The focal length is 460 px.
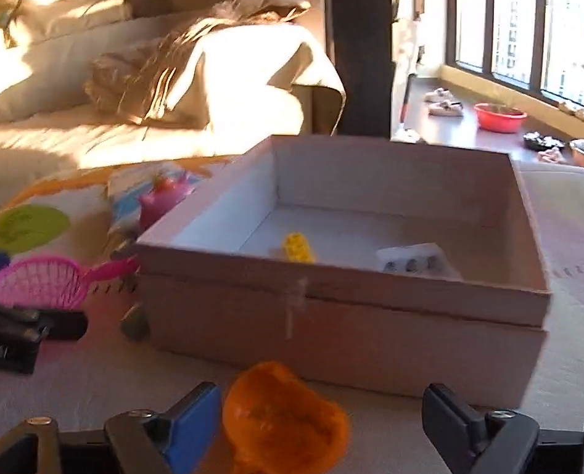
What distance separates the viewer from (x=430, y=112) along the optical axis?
295.5 centimetres

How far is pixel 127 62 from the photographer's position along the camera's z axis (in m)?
1.192

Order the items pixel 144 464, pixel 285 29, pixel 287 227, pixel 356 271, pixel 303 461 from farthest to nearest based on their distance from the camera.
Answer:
pixel 285 29, pixel 287 227, pixel 356 271, pixel 303 461, pixel 144 464

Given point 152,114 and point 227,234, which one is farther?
point 152,114

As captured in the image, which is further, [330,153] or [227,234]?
[330,153]

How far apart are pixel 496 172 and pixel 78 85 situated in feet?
4.908

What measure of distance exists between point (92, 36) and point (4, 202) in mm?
727

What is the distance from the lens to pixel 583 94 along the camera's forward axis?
93.21 inches

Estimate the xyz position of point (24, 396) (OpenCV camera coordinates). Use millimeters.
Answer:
(-154, 86, 218)

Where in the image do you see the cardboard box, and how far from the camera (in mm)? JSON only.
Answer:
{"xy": [345, 334], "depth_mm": 197}

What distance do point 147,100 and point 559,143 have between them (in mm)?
2147

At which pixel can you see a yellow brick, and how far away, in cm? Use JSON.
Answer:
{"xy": [298, 247], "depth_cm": 31.4}

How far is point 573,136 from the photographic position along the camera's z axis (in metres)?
2.285

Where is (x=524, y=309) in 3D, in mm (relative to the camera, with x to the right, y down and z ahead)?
(93, 28, 166)

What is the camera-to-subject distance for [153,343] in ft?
0.813

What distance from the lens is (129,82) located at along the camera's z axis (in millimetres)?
1132

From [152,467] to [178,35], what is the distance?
3.657 ft

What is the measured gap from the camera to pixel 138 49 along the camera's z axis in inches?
48.58

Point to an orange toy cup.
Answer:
[282,431]

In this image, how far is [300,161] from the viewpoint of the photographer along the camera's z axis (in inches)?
14.82
